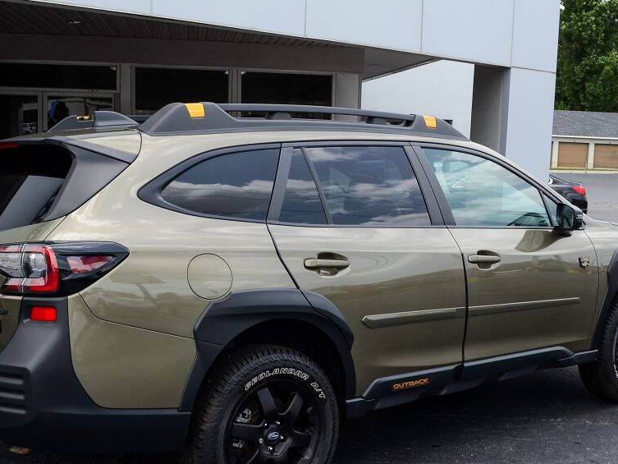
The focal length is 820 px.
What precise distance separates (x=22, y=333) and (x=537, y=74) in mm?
10859

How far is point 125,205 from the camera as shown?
3.30 metres

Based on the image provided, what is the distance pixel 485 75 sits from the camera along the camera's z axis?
42.1 feet

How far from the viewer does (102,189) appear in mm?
3301

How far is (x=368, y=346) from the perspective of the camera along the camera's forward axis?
3.85 meters

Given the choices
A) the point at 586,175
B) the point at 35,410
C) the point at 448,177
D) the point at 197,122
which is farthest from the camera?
the point at 586,175

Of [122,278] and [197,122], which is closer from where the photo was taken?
[122,278]

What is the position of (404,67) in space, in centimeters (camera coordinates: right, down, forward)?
(196, -338, 1710)

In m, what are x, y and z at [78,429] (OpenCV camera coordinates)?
(-0.89, 0.76, 3.11)

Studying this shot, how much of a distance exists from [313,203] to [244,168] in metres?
0.38

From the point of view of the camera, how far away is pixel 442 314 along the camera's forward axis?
4129 mm

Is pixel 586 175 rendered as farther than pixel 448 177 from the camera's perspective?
Yes

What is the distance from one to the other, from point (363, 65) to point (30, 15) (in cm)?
565

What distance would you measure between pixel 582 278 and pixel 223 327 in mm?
2455

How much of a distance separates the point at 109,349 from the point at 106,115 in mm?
1210

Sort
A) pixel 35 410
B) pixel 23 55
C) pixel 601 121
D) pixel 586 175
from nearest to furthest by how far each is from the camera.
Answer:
1. pixel 35 410
2. pixel 23 55
3. pixel 586 175
4. pixel 601 121

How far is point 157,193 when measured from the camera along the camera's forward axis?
3419 mm

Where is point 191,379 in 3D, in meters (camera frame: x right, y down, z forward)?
(-0.48, 0.60, 3.30)

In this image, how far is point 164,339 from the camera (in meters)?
3.23

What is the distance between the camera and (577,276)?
4809 mm

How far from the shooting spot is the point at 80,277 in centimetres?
308

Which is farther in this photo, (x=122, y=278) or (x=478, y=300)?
(x=478, y=300)

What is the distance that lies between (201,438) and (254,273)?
2.37ft
